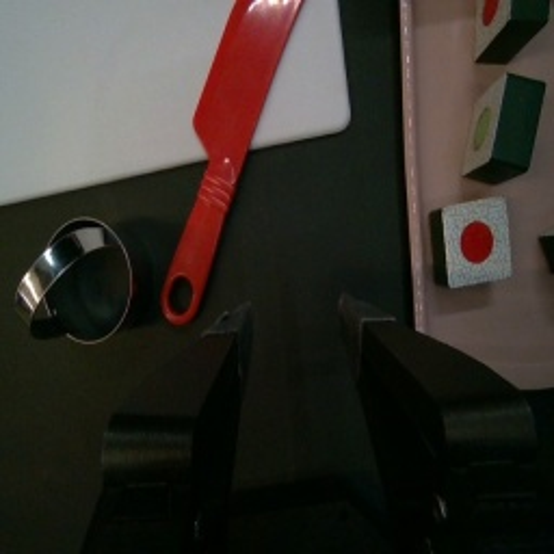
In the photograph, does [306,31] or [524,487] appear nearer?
[524,487]

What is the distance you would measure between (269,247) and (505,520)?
0.173 m

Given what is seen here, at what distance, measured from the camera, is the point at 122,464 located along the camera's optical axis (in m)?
0.069

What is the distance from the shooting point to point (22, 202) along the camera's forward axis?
0.754 feet

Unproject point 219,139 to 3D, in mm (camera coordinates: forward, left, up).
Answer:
(216, 38, 66)

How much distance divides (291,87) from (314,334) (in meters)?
0.120

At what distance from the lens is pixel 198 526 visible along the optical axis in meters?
0.075

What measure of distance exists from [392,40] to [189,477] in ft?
0.742

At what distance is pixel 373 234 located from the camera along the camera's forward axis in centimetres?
21.9

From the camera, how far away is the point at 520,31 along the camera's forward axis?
18.2 centimetres

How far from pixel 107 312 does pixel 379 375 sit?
19.2 centimetres

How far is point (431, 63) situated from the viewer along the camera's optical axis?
213 millimetres

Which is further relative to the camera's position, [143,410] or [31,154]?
[31,154]

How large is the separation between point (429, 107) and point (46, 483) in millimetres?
319

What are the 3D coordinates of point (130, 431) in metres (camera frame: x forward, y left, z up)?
(0.072, 0.032, -0.025)

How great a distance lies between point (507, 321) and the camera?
0.214m

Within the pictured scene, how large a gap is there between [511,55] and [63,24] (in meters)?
0.285

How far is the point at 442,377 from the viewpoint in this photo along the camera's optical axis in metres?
0.082

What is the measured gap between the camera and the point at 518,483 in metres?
0.069

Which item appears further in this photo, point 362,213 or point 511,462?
point 362,213

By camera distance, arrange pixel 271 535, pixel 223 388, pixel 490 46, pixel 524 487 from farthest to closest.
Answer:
pixel 271 535 → pixel 490 46 → pixel 223 388 → pixel 524 487

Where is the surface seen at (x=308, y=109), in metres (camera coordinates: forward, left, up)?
(0.216, -0.019, 0.081)

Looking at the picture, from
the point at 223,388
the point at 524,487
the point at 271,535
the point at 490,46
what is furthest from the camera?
the point at 271,535
